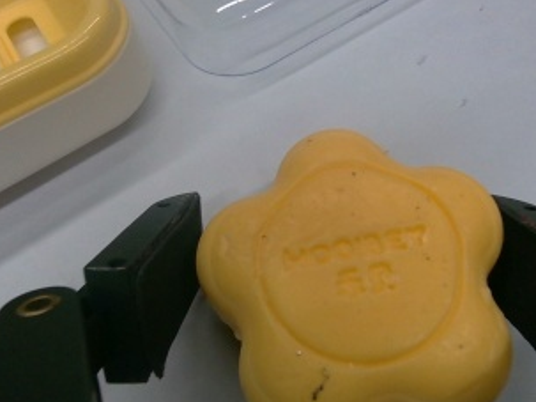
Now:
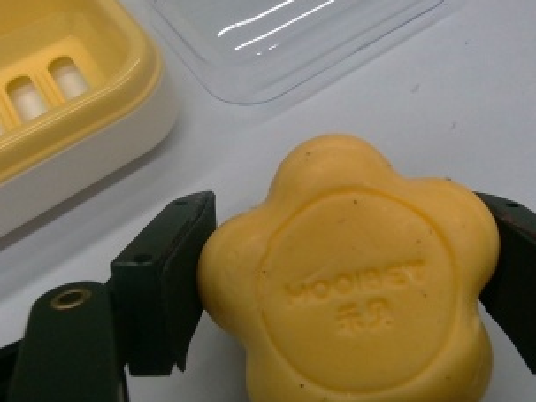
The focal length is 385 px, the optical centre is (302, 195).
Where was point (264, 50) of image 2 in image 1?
[250, 13]
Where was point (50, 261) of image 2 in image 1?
[6, 249]
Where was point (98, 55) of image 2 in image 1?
[63, 17]
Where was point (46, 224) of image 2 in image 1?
[3, 207]
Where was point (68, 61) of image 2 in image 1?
[30, 24]
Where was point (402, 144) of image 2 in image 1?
[405, 122]
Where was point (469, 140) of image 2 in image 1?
[481, 119]
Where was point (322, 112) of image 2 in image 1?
[316, 85]
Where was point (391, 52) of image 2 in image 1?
[396, 18]
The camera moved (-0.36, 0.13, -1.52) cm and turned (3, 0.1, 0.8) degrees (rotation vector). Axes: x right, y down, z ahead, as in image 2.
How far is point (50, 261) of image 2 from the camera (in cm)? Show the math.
Match in image 1: (6, 249)
Lens distortion: small
With the camera's turn undone = (6, 249) rotated by (-3, -0.1, -0.8) degrees = (3, 274)
Disparity in x = 3 - 50 = -47 px
Pixels from centre = 3 - 302 = -299 px
Depth = (focal length * move right - pixels from centre * move ahead) / disparity = (385 * (-0.36) - (-299) * (-1.52)) / (-47) = (-138.6 - 454.48) / (-47) = -593.08 / (-47) = 12.6 cm
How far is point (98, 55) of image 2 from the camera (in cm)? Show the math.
Match in image 1: (63, 17)
Lens distortion: small
With the camera's turn undone = (63, 17) rotated by (-3, -0.1, -0.8) degrees = (65, 44)
Disparity in x = 65 - 98 = -33 px
Pixels from centre = 65 - 302 = -237 px
Depth = (focal length * move right - pixels from centre * move ahead) / disparity = (385 * (-0.36) - (-237) * (-1.52)) / (-33) = (-138.6 - 360.24) / (-33) = -498.84 / (-33) = 15.1 cm
